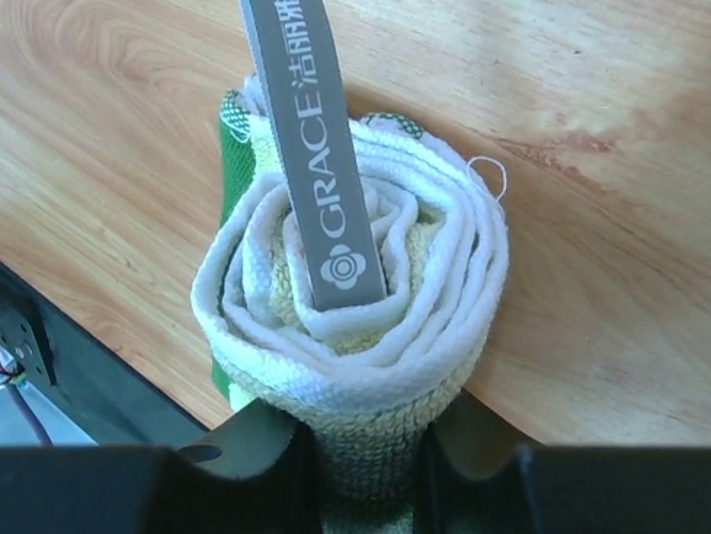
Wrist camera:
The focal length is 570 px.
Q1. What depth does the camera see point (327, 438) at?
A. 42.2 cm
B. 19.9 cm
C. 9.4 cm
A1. C.

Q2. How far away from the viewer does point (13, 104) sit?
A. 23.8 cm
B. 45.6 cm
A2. A.

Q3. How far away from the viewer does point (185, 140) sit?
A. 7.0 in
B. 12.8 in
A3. A.

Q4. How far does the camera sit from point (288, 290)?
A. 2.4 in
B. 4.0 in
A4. B.

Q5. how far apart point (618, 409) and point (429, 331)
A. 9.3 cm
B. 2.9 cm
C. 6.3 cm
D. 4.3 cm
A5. C.

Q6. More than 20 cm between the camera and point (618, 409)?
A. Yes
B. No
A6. B.

